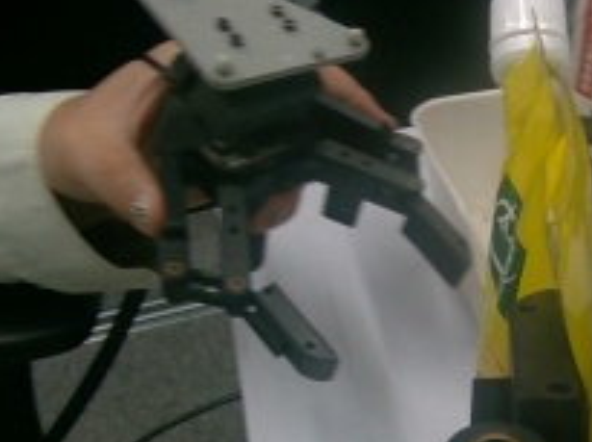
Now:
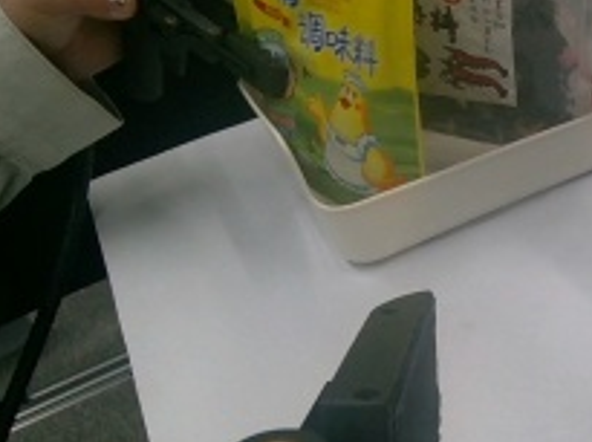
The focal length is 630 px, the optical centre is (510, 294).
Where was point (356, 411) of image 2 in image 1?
on the gripper
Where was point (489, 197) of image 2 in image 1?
out of view
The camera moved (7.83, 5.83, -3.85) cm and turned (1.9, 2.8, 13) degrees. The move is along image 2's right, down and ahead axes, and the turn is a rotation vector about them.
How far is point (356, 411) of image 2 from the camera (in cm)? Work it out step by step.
Match in image 1: it moves with the camera, so can't triangulate
Depth ≈ 7.2 cm
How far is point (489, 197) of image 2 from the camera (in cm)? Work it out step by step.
Match in image 1: out of view, so can't triangulate
Depth ≈ 39.7 cm
